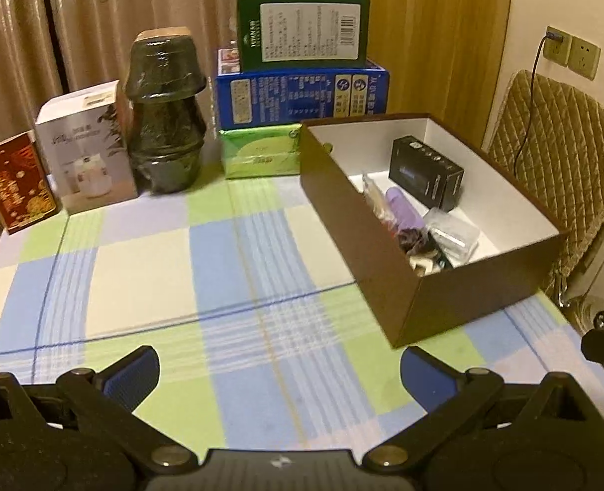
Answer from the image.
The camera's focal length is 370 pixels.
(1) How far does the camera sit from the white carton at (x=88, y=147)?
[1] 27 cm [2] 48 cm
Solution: [2]
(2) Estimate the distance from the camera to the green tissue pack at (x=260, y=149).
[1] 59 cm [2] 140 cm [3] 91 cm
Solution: [1]
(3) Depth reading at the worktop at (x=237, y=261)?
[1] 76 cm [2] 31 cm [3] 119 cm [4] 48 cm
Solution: [4]
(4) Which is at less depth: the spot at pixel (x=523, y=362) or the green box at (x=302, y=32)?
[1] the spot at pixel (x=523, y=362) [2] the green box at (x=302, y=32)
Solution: [1]
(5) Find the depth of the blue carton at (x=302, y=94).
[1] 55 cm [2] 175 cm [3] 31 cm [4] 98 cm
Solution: [1]
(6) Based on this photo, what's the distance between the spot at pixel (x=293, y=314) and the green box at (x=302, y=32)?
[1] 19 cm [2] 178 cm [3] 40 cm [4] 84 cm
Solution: [3]
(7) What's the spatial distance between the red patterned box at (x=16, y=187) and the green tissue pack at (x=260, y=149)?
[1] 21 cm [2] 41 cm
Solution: [2]
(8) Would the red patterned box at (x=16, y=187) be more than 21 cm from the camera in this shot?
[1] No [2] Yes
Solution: [2]
